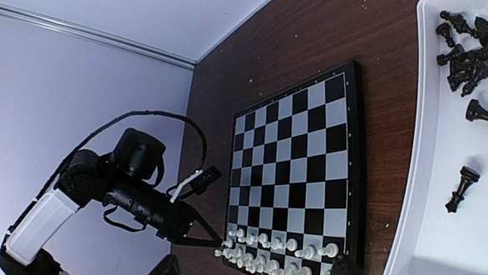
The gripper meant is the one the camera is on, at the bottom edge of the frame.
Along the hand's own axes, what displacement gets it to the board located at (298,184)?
Right: 0.057 meters / down: 0.130 meters / forward: 0.227 meters
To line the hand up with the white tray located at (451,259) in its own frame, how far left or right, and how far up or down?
Right: 0.169 meters / down: 0.095 meters
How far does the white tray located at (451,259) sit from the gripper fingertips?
0.201 meters
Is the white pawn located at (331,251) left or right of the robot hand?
Right
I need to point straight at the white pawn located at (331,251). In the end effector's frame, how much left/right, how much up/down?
Right: 0.084 meters / down: 0.152 meters
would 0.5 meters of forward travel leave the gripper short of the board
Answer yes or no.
No
